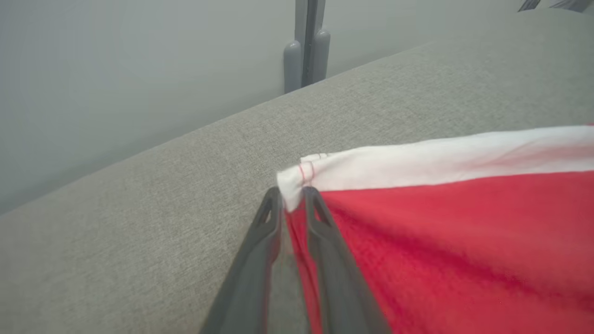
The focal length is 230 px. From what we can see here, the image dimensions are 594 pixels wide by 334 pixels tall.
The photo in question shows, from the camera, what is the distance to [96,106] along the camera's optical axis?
278 mm

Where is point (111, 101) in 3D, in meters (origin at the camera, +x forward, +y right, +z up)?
(0.280, -0.237, 0.097)

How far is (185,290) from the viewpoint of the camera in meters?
0.114

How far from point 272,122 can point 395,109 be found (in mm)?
108

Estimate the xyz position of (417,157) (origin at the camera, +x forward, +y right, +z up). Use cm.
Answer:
(16.7, 8.9, 1.4)

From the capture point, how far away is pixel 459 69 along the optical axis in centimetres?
24.6

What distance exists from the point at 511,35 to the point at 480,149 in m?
0.300

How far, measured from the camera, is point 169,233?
0.426ft

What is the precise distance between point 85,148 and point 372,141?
0.390 metres

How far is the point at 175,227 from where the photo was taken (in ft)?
0.432

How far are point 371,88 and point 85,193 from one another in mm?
240

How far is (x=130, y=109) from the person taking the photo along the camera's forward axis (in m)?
0.297

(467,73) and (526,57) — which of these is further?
(526,57)

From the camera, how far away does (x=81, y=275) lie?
11.5cm

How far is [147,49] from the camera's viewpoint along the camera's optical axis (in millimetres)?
251

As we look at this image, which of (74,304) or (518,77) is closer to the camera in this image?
(74,304)

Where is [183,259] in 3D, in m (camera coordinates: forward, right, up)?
(0.122, -0.062, -0.044)

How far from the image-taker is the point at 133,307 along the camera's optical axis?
10.8 centimetres

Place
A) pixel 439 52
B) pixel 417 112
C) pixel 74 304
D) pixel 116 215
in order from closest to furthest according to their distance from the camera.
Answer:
pixel 74 304 < pixel 116 215 < pixel 417 112 < pixel 439 52

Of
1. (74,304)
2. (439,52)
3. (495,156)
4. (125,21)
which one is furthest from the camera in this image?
(439,52)

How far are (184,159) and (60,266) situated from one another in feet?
0.296

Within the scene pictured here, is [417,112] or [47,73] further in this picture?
[47,73]

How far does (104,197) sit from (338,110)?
0.182 m
